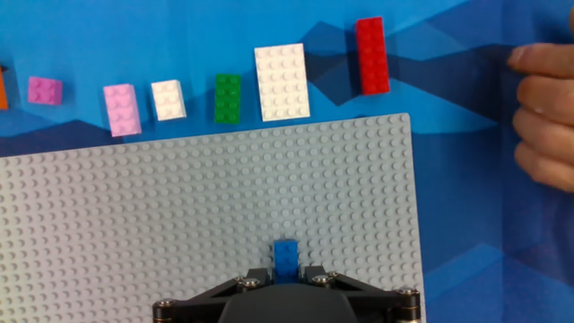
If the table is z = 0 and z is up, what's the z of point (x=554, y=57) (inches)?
Its height is 2.2 inches.
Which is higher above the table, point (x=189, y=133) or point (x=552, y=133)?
Point (x=552, y=133) is higher.
